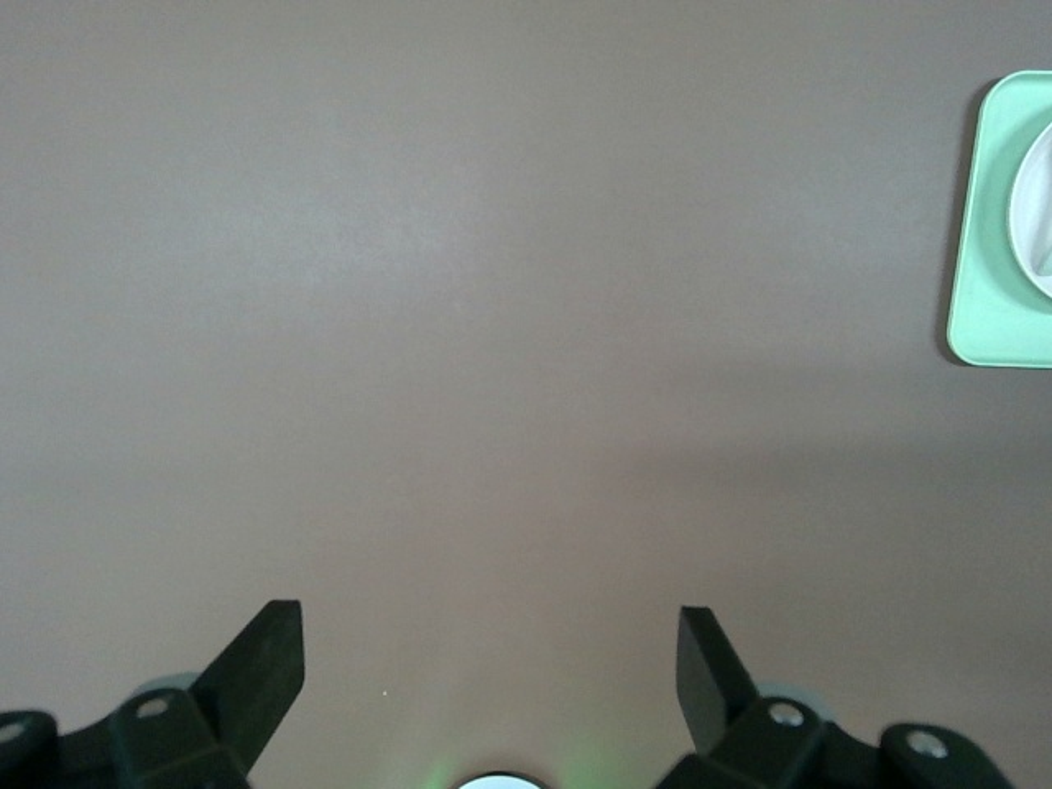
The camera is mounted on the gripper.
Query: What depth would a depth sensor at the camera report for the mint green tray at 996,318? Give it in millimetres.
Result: 610 mm.
